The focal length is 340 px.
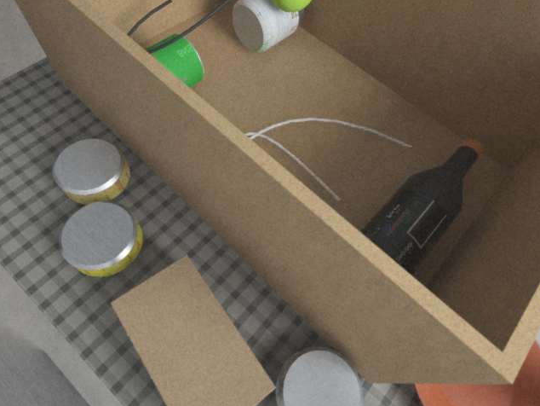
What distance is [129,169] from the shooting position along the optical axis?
1.514ft

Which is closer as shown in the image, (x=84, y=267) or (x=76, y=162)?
(x=84, y=267)

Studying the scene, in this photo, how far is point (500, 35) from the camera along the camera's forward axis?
16.84 inches

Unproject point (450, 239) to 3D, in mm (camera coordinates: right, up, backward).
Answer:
(244, -49, -466)

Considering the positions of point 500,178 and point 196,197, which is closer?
point 196,197

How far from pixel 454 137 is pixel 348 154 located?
0.602ft

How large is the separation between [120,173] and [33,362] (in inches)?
37.50

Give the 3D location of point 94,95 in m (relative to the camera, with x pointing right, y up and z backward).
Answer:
(-0.225, 0.137, -0.441)

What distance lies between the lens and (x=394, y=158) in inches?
20.51

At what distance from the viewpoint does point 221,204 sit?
0.35 m

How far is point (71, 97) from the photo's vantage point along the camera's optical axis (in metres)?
0.52

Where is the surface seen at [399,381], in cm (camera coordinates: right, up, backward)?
(11.5, -15.8, -30.5)

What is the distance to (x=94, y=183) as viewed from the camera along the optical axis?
16.48 inches

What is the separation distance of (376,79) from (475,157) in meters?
0.22

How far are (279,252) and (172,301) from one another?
12.0cm

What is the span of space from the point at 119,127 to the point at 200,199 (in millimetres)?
162

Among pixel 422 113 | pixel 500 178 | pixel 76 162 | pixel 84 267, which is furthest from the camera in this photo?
pixel 422 113

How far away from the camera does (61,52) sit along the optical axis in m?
0.42

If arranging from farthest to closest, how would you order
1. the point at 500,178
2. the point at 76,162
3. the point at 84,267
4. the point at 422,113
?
1. the point at 422,113
2. the point at 500,178
3. the point at 76,162
4. the point at 84,267

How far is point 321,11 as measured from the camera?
588 mm

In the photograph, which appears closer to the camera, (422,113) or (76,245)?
(76,245)

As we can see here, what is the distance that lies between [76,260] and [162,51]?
295 millimetres

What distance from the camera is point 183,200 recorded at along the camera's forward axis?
45.6cm
